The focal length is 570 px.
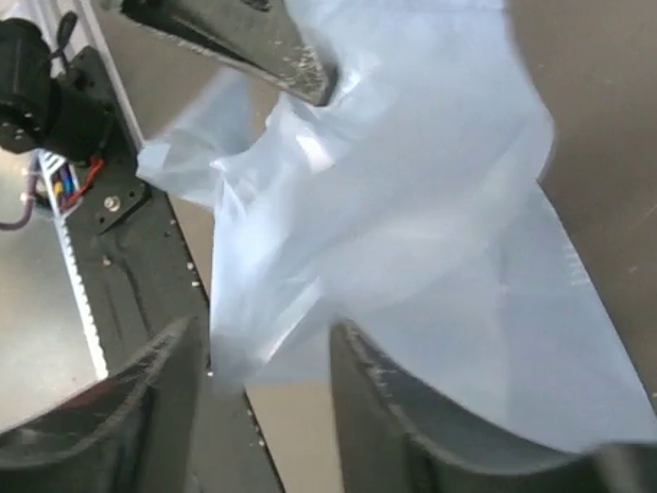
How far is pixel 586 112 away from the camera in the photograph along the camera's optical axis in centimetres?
33.8

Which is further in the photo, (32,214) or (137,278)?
(32,214)

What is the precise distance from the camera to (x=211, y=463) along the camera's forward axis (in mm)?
402

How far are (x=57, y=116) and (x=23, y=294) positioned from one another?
0.616 feet

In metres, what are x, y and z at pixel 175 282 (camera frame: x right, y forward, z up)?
(-0.125, 0.451, -0.029)

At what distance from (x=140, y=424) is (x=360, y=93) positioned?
0.13 meters

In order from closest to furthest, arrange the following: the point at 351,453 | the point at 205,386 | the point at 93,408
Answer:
the point at 93,408 < the point at 351,453 < the point at 205,386

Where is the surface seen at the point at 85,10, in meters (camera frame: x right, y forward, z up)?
(-0.258, 0.581, 0.251)

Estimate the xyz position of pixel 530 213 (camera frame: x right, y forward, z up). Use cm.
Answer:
(11.6, 33.9, 1.9)

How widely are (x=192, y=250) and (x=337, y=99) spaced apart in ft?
0.96

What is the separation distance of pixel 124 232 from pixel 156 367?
0.41 m

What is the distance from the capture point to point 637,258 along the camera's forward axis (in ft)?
1.02

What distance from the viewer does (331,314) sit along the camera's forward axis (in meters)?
0.17

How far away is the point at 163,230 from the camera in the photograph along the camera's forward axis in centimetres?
46.7

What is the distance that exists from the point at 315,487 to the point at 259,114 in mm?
275

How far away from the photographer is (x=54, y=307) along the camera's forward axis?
0.51m

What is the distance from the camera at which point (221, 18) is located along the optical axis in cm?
19.3

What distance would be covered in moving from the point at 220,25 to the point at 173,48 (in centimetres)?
34.5

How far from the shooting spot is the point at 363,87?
17.9 centimetres

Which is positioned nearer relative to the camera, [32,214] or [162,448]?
[162,448]

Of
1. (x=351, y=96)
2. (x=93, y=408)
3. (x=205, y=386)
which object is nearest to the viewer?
(x=93, y=408)

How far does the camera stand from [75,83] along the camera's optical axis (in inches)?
21.46

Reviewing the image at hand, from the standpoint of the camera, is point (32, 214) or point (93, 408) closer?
point (93, 408)
